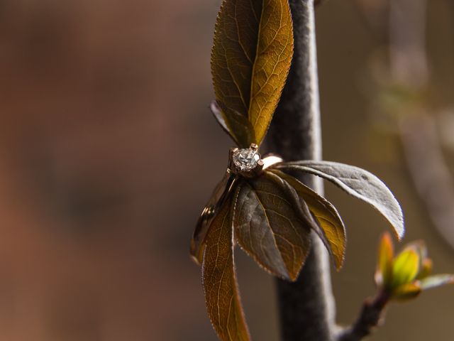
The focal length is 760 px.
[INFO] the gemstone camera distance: 12.1 cm
